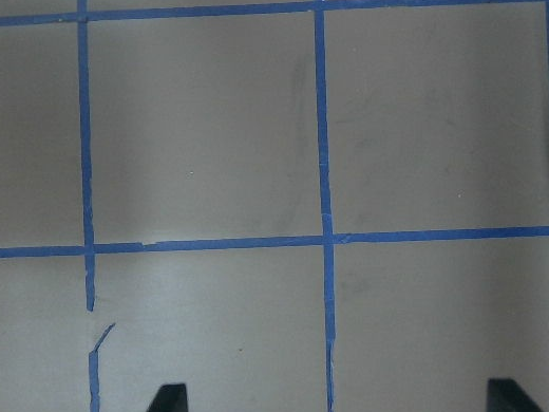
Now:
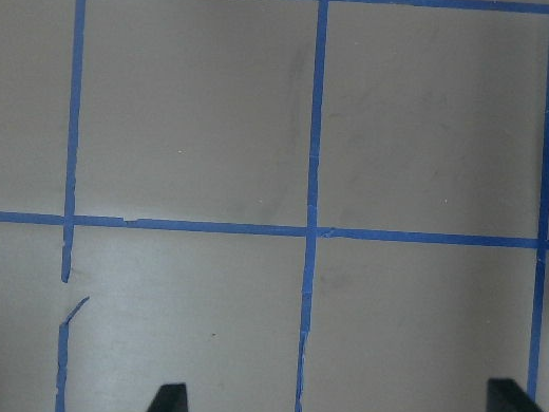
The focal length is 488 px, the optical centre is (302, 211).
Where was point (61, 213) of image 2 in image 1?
[81, 244]
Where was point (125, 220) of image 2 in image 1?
[143, 244]
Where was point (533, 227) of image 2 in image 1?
out of view
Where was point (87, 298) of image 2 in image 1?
[113, 324]
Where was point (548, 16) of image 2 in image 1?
[543, 3]
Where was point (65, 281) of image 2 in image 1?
[91, 309]
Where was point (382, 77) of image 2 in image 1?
[384, 80]
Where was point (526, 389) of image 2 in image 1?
out of view
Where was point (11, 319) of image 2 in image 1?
[41, 352]
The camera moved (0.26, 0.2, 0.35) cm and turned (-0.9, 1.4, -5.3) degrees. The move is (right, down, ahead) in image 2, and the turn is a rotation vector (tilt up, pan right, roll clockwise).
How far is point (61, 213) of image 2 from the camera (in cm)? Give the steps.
Same point in image 1: (81, 244)
Lens distortion: small
Corrected for the turn = (81, 244) rotated by (0.9, -1.4, 5.3) degrees = (65, 215)
Shift in x = 65 - 61 = 4 px, too small to triangulate
Depth by eye ~ 49.7 cm
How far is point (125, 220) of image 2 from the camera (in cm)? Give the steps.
Same point in image 1: (143, 244)
Lens distortion: small
Corrected for the turn = (143, 244) rotated by (0.9, -1.4, 5.3) degrees = (128, 221)
Shift in x = 128 - 125 = 3 px, too small to triangulate
Depth by eye ~ 49.8 cm
